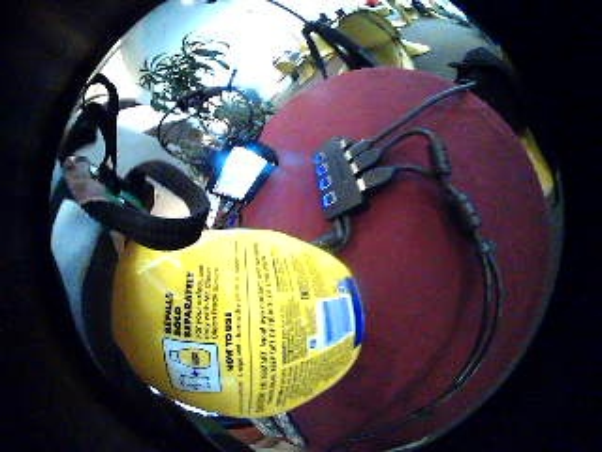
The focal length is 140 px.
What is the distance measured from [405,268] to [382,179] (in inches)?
2.70

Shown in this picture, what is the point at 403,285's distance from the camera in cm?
8.1

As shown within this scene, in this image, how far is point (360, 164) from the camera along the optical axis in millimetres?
119

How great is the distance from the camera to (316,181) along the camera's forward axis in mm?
177

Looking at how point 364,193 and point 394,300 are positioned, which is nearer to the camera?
point 394,300

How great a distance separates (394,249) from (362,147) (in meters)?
0.10

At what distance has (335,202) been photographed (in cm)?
12.7

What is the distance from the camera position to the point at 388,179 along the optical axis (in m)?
0.10

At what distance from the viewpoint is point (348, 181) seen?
12.2 cm

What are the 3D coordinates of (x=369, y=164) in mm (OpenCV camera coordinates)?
(56, -46, 113)

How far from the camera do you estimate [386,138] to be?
0.385 ft

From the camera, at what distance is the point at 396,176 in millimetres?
105

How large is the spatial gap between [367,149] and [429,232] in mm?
89

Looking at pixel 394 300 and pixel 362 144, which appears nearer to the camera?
pixel 394 300

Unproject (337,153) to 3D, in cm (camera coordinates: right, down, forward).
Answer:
(3.4, -6.7, 13.9)

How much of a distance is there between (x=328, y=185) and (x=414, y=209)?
0.08m

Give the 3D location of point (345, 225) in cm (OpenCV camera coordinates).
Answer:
(3.5, 0.6, 12.2)

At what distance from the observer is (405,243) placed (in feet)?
0.29

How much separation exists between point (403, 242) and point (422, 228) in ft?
0.06
